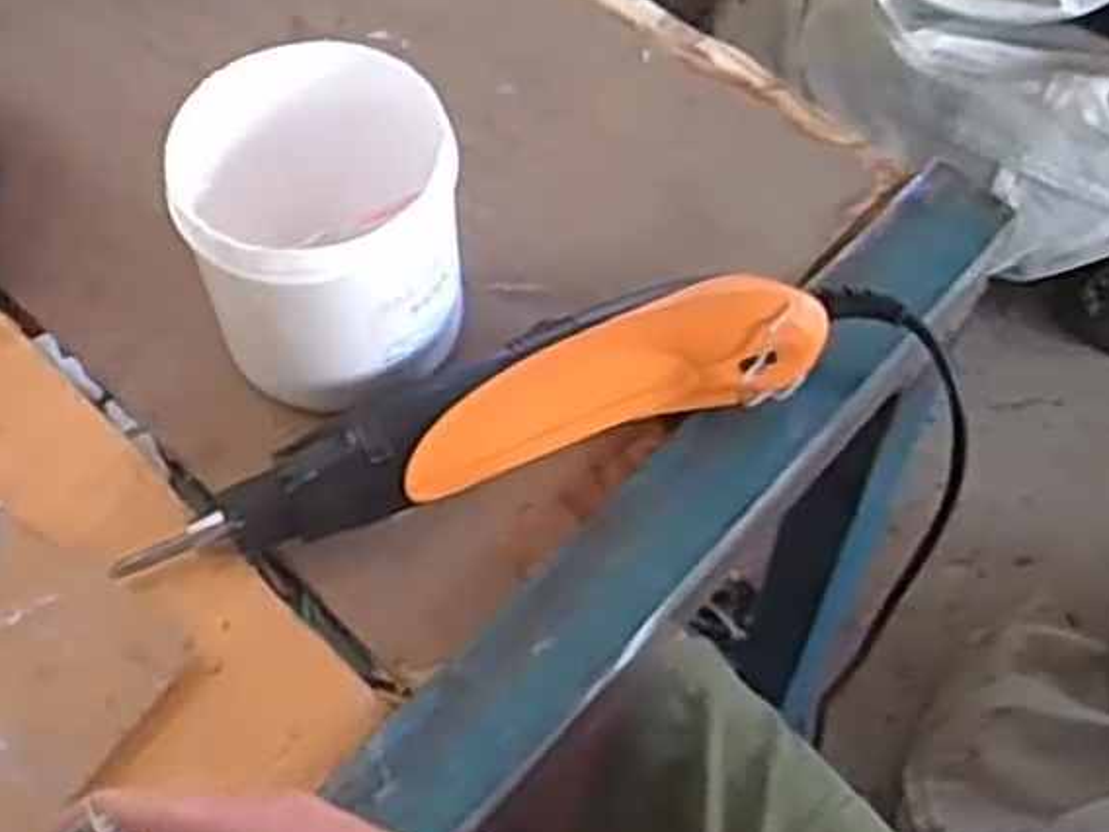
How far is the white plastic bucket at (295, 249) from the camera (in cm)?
48.1
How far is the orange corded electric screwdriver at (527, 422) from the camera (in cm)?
47.5
